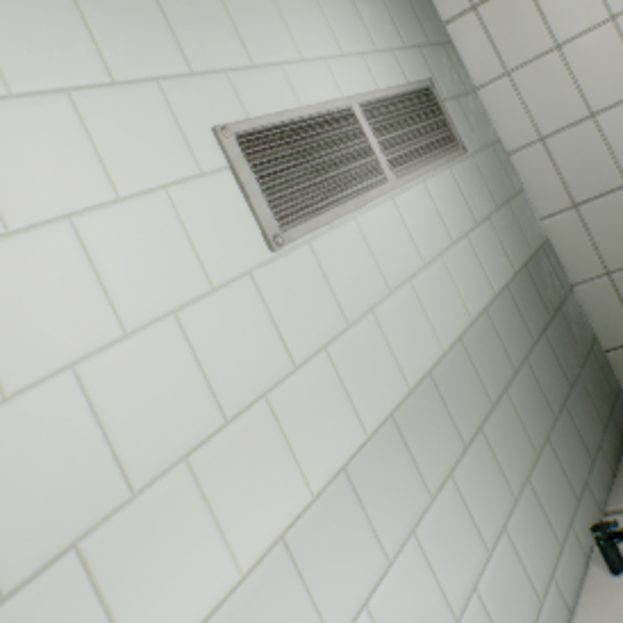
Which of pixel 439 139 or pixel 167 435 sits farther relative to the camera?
pixel 439 139

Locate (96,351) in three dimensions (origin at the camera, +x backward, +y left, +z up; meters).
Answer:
(-1.39, 0.37, -0.06)

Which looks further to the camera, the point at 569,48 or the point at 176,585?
the point at 569,48

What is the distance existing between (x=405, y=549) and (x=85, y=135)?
120 centimetres

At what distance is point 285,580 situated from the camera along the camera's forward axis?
157 centimetres

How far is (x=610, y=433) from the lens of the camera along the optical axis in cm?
303

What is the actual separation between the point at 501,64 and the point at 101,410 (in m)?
2.40

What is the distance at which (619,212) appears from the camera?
3.00 metres

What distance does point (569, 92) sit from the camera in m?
2.92

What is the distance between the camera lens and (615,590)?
91.3 inches

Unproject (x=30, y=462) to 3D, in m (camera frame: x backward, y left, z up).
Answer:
(-1.25, 0.43, -0.22)

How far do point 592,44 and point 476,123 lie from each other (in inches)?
23.1

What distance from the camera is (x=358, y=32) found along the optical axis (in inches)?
96.8

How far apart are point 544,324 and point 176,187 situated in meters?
1.79

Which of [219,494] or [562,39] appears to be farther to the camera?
[562,39]

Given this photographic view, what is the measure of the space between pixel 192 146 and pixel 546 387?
1.68 metres

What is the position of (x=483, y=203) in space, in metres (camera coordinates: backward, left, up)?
(-2.80, -0.68, 0.43)

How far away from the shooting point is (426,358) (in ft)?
7.13

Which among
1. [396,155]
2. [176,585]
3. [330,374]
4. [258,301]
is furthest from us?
[396,155]

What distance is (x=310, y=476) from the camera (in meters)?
1.69

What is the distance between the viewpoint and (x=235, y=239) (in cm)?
172

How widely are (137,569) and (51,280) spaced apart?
1.66 feet

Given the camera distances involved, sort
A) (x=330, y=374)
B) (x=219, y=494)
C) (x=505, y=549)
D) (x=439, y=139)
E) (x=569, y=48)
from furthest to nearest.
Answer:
(x=569, y=48) > (x=439, y=139) > (x=505, y=549) > (x=330, y=374) > (x=219, y=494)
